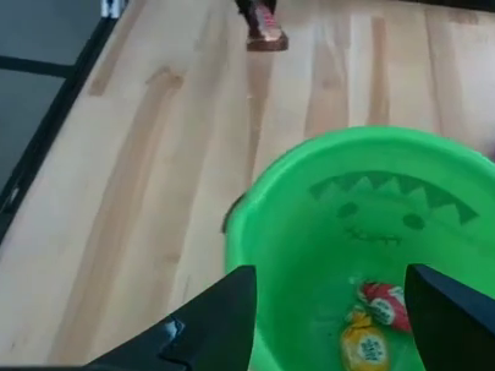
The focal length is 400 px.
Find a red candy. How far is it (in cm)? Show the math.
Location: (380, 295)
Edge pixels: (381, 322), (392, 284)
Span in the image = √((392 - 381)² + (322 - 284)²) = 40 px
Actual span ≈ 2.9 cm
Depth = focal length × actual span / span in the image = 400 × 2.9 / 40 = 29.0 cm
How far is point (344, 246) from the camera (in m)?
0.292
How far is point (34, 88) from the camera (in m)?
1.516
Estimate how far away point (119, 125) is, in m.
0.381
